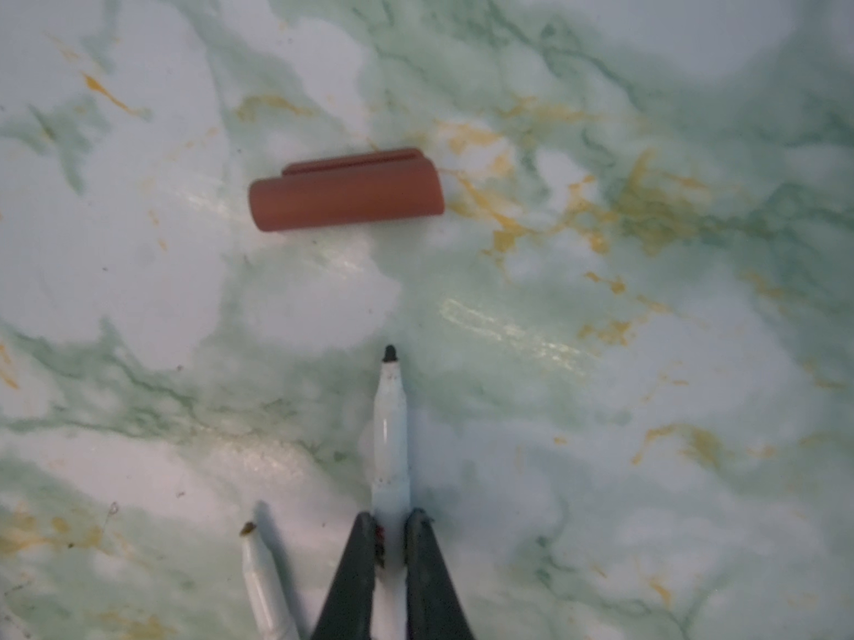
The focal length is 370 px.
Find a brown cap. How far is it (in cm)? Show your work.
Position in the image: (346, 191)
Endpoints: (248, 199), (439, 179)
Apparent size = √((439 - 248)² + (199 - 179)²) = 192 px
Actual size ≈ 4.2 cm
Depth = focal length × actual size / apparent size = 370 × 4.2 / 192 = 8.1 cm
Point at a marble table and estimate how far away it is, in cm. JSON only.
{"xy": [56, 257], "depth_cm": 9.3}
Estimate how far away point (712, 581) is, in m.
0.10
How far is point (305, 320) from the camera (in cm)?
9.4
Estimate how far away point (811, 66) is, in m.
0.08
